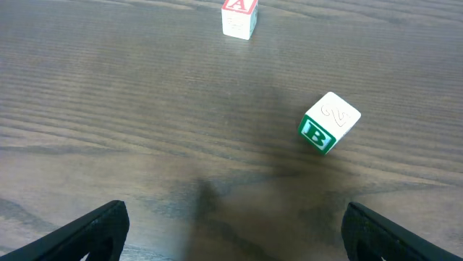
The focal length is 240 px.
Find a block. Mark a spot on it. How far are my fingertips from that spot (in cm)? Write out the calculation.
Where the fingertips would meet: pixel (230, 214), depth ≈ 9.5 cm
Block: pixel (330, 119), depth ≈ 17.1 cm
Ahead = object depth − fingertip depth = 17.1 − 9.5 = 7.6 cm
Right of the fingertips ≈ 7.2 cm
Down from the fingertips ≈ -4.2 cm
Total distance = √(ahead² + right² + down²) = √(7.6² + 7.2² + (-4.2)²) = 11.3 cm
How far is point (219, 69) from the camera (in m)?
0.232
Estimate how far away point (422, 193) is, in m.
0.176
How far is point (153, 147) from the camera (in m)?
0.195
